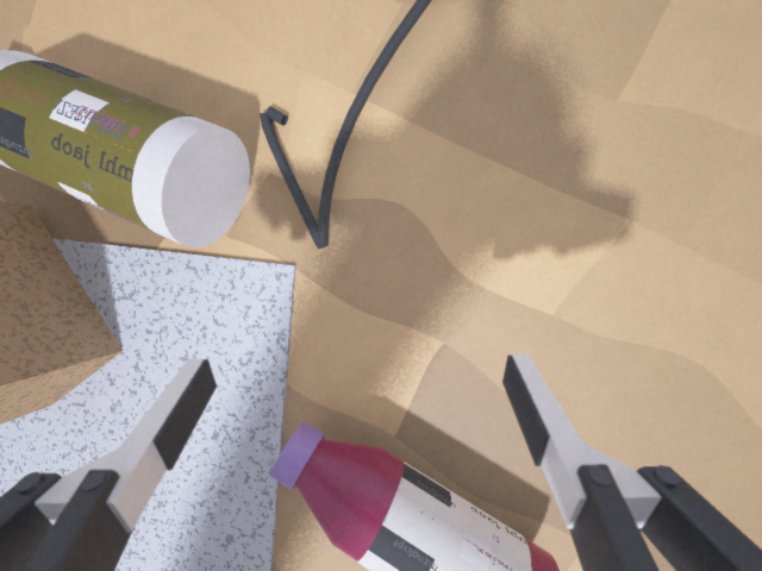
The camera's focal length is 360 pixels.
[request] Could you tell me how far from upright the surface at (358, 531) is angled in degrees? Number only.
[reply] 84
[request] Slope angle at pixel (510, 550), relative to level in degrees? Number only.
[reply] 73
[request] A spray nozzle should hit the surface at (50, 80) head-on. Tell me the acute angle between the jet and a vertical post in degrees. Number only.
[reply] 43
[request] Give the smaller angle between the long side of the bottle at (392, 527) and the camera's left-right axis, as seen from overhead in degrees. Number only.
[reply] 28
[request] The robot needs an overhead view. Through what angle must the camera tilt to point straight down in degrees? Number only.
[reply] 11
